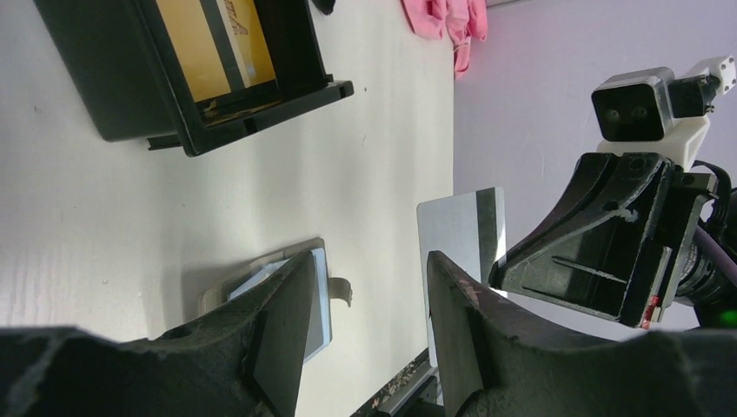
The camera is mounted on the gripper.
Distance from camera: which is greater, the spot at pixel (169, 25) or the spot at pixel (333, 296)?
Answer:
That's the spot at pixel (333, 296).
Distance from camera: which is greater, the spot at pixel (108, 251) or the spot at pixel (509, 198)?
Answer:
That's the spot at pixel (509, 198).
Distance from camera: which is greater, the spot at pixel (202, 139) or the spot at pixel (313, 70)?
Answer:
That's the spot at pixel (313, 70).
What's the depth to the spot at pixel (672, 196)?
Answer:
It's 21.8 cm away.
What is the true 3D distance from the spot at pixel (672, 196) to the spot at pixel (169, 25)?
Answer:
Estimated: 29.6 cm.
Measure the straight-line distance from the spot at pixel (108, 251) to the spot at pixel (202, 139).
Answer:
Just about 9.4 cm.
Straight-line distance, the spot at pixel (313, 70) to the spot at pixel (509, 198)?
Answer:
The distance is about 60.1 cm.
